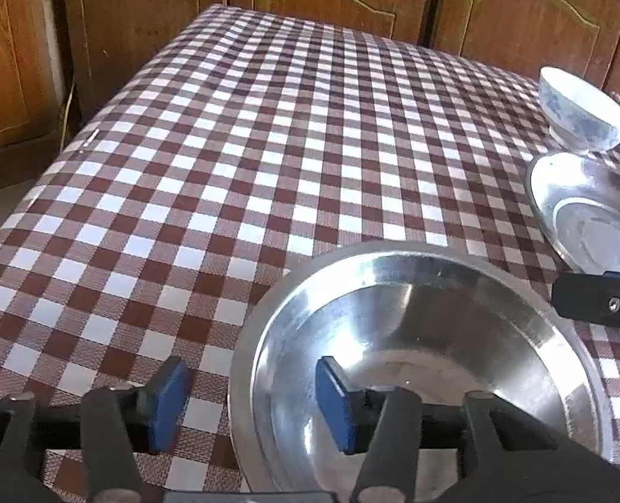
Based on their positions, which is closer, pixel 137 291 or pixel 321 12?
pixel 137 291

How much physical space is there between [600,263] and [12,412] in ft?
1.240

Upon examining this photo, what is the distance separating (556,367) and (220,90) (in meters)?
0.362

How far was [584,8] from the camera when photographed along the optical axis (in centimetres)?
63.5

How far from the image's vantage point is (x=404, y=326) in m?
0.222

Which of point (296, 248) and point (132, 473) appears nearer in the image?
point (132, 473)

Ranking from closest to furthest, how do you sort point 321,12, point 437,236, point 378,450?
1. point 378,450
2. point 437,236
3. point 321,12

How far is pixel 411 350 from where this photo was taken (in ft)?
0.733

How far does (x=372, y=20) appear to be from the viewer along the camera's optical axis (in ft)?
2.462

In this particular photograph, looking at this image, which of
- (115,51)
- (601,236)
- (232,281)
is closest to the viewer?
(232,281)

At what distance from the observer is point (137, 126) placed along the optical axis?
32.9 centimetres

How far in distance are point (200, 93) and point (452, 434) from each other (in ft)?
1.238

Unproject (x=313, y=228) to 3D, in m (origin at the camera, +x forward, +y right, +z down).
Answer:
(0.288, 0.003, -0.015)

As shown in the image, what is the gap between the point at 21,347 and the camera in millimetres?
181

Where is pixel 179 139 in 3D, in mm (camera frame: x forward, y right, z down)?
(329, -100, -88)

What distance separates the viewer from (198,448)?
0.174m

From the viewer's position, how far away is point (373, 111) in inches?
16.53

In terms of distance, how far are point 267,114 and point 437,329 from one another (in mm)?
251

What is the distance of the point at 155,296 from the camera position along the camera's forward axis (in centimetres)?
22.5

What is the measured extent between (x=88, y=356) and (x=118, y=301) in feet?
0.120

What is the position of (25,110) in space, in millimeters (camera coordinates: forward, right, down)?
(843, -645, -337)

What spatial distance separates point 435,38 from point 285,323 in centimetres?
75.6

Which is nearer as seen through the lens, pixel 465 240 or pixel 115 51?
pixel 465 240
